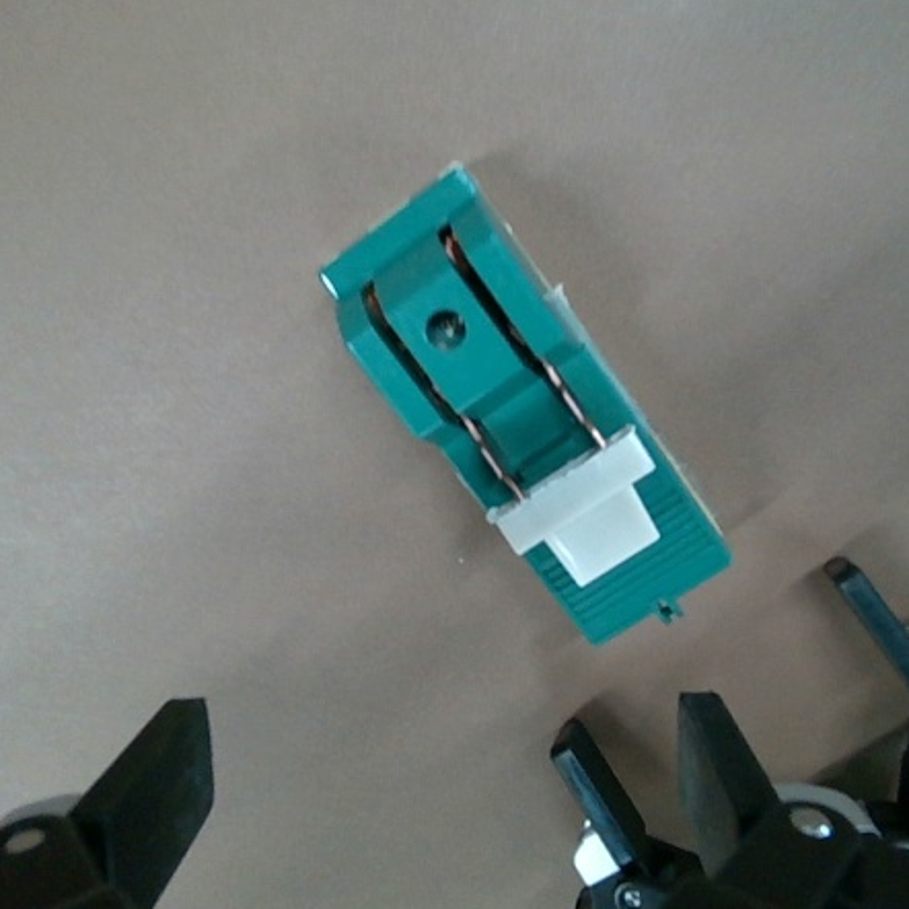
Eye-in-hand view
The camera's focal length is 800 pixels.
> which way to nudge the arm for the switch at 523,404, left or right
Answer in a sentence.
Compared with the jaws, the switch at 523,404 is off to the right.
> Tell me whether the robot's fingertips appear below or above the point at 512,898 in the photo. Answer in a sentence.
The robot's fingertips appear above the point at 512,898 in the photo.
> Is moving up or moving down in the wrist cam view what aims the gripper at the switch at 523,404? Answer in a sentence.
To be aimed dead at the switch at 523,404, I should move in my camera view up.
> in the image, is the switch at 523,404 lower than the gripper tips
No.
